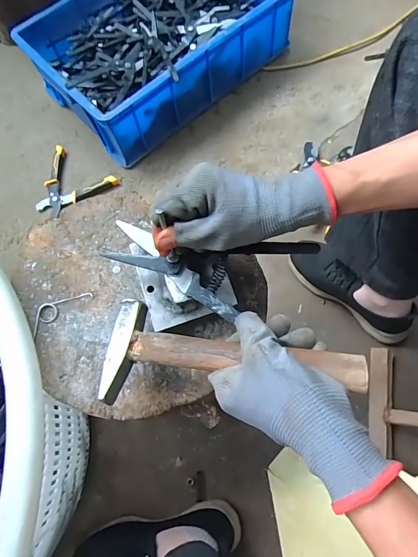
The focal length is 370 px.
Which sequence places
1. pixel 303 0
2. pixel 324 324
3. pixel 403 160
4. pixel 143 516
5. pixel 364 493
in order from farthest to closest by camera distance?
pixel 303 0
pixel 324 324
pixel 143 516
pixel 403 160
pixel 364 493

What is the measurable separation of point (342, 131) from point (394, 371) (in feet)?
1.638

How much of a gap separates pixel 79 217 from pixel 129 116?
0.373m

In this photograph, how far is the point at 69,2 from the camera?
77.5 cm

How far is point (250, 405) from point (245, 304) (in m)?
0.135

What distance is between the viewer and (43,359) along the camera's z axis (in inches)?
14.26

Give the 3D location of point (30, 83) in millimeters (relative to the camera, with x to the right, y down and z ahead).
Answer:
(-428, -470, 888)

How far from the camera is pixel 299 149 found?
2.557 ft

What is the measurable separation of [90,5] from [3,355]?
0.816 metres

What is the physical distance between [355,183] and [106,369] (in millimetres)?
247

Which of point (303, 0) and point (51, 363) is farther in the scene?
point (303, 0)

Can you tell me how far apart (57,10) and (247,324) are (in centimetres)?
83.8

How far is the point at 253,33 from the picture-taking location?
0.766m

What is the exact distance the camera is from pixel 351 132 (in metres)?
0.786

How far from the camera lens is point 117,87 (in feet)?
2.411

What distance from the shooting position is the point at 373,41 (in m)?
0.874

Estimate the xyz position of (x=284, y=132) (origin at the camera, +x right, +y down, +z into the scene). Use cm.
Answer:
(16.2, -31.4, 79.3)

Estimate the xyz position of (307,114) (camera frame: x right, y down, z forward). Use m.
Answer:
(0.214, -0.358, 0.805)

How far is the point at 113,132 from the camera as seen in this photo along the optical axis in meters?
0.707

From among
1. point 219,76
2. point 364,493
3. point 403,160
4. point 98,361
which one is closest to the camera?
point 364,493

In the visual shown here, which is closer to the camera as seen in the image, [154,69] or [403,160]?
[403,160]

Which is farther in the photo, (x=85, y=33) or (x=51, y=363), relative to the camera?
(x=85, y=33)

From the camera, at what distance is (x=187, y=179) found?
28.3 centimetres
